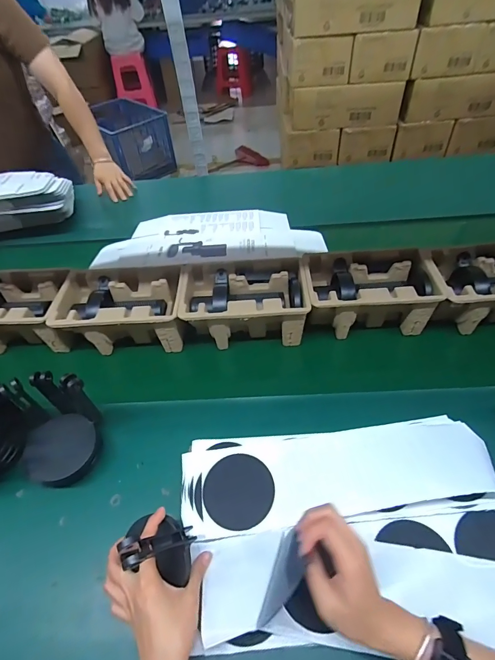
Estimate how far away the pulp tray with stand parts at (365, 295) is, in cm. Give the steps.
Edges: (310, 299), (444, 293)
Physical size ≈ 25.0 cm
Apparent size = √((444 − 310)² + (299 − 293)²) = 134 px
Focal length ≈ 350 px
Depth = focal length × physical size ÷ apparent size = 350 × 25.0 ÷ 134 = 65.3 cm
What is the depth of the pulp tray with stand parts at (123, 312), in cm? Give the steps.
Edges: (46, 324), (182, 322)
Physical size ≈ 26.0 cm
Apparent size = √((182 − 46)² + (324 − 322)²) = 136 px
Depth = focal length × physical size ÷ apparent size = 350 × 26.0 ÷ 136 = 66.9 cm
